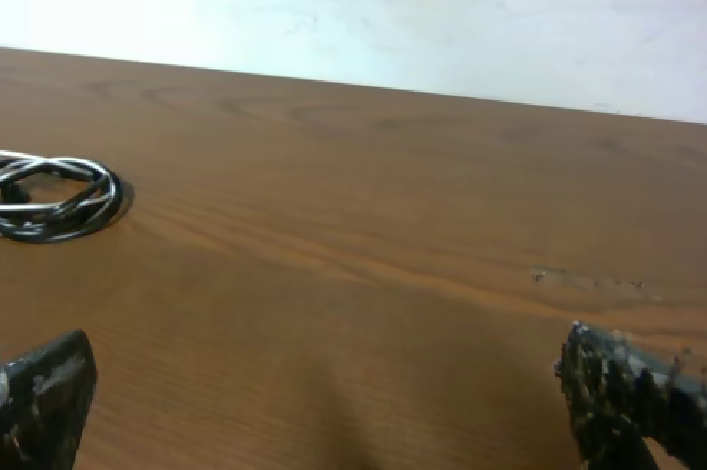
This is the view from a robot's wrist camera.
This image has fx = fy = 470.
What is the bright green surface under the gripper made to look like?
The surface isn't bright green; it's brown with a wood-grain look.
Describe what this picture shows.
A brown wood-grain surface with a looped dark cable at the left edge, a pale area behind it, and two worn black gripper fingers in the lower corners.
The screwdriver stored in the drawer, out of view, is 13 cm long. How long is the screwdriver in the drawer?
13 cm long
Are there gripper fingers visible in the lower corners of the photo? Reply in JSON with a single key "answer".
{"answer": "yes"}
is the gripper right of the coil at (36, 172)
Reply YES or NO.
YES
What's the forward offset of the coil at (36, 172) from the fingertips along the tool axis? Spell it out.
Three hundred five millimetres
